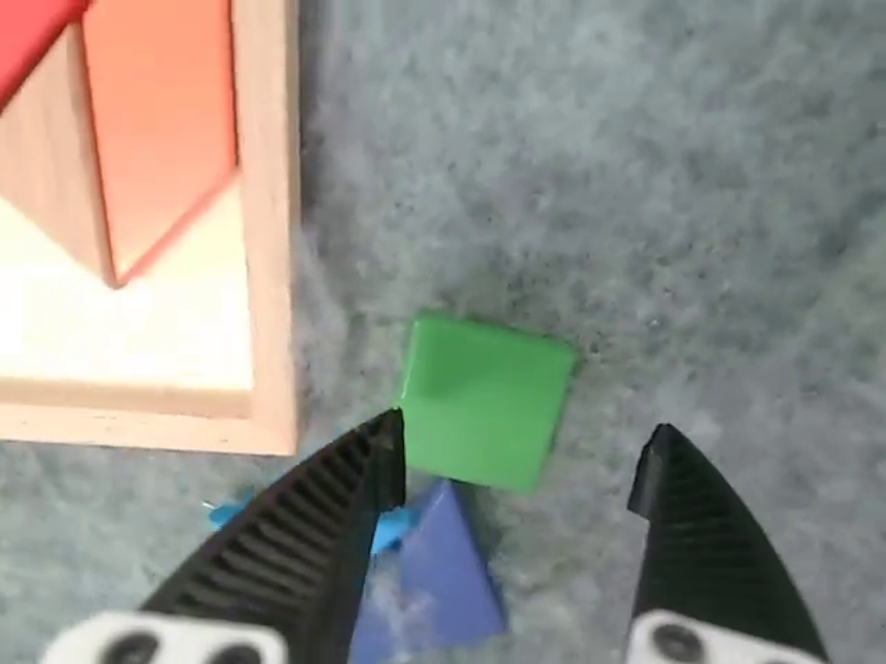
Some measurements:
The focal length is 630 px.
3 inches: is the green square wider than that? Answer yes or no.
Answer: no
